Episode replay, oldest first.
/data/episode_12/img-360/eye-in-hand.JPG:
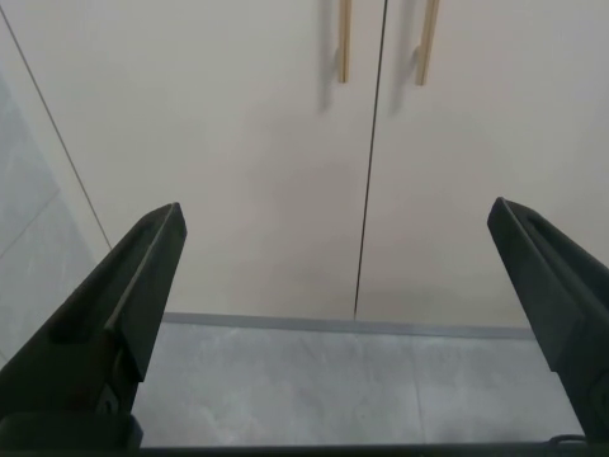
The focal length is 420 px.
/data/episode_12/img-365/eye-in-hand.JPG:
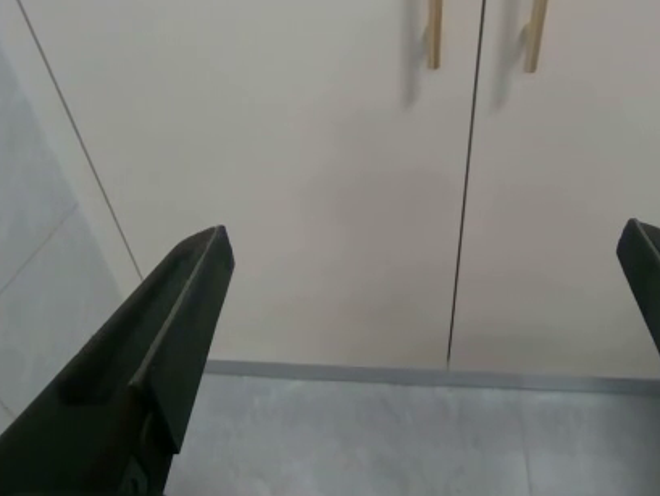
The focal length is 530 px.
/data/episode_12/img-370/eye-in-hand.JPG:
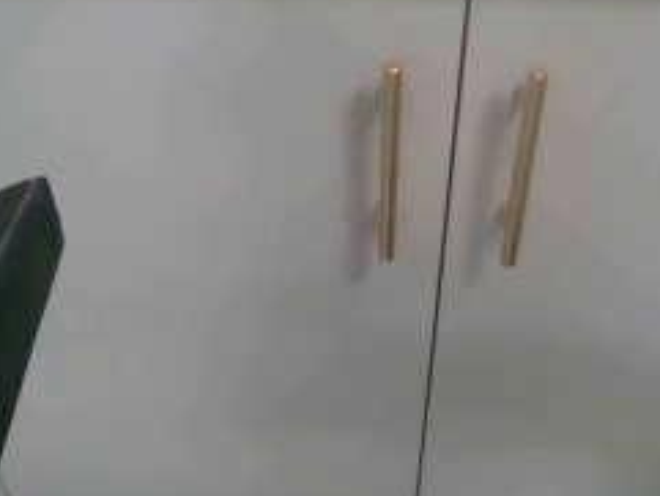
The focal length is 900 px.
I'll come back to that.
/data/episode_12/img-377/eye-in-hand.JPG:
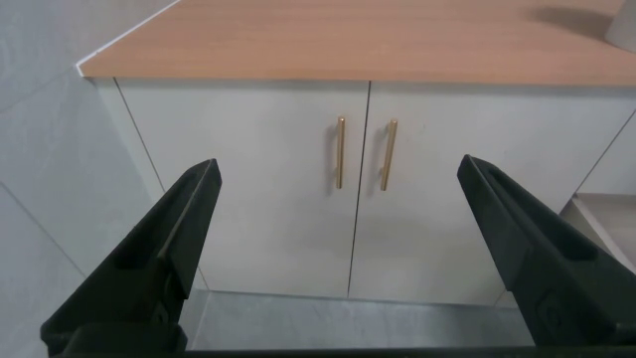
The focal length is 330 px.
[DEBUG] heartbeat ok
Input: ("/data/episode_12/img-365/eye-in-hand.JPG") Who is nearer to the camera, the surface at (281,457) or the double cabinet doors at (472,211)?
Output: the double cabinet doors at (472,211)
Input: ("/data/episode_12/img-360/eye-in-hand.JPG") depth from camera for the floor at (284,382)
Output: around 76 centimeters
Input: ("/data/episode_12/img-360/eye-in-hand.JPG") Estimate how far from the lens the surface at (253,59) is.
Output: around 42 centimeters
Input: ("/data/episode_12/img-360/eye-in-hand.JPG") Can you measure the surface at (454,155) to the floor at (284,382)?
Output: around 51 centimeters
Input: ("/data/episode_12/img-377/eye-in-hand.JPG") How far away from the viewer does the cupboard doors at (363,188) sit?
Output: around 59 centimeters
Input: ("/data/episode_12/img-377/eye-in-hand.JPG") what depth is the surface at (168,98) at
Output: around 49 centimeters
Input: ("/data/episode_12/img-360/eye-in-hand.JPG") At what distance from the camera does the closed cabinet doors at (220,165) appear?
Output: around 52 centimeters
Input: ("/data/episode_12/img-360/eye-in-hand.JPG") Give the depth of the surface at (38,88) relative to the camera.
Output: around 46 centimeters
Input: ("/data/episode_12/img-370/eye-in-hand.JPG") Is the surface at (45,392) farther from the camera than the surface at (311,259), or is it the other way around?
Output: the surface at (45,392)
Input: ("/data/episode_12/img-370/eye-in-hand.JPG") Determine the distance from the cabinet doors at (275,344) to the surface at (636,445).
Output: around 31 centimeters
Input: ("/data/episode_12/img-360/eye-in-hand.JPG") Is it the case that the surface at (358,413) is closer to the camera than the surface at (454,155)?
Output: no
